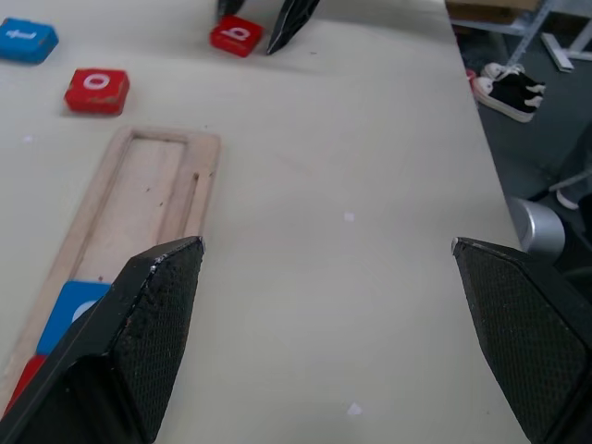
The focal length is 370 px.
Prompt: Tell me which of the surface at (101, 197) and the surface at (359, 402) sits nearer to the lens.
Response: surface at (359, 402)

Prompt: Estimate the distance between the camera and the surface at (357, 218). (in centimeters)
Response: 19

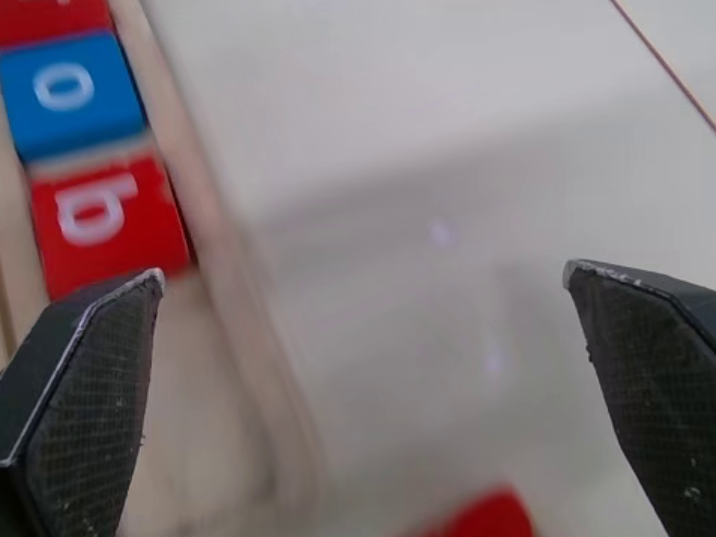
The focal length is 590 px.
Prompt: Tell me which of the surface at (664, 93) and the surface at (3, 408) sits nearer to the lens.
Response: surface at (3, 408)

Prompt: Estimate the distance between the camera and the surface at (53, 72). (in centimeters)
Response: 14

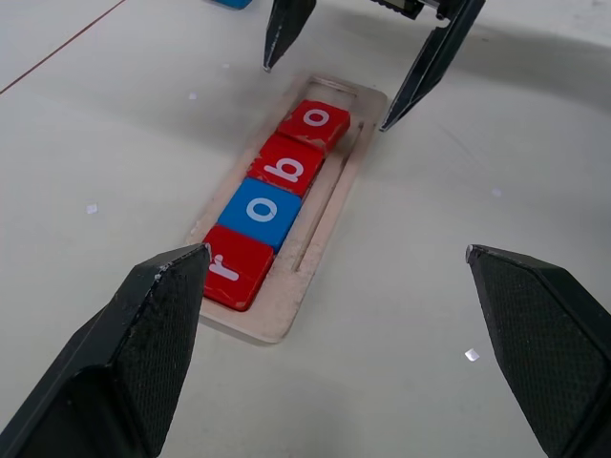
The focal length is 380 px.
Prompt: Tell me which of the surface at (536, 303) and the surface at (245, 176) sits nearer to the lens.
Response: surface at (536, 303)

Prompt: Estimate the distance between the camera and the surface at (499, 333). (in centimeters)
Response: 8

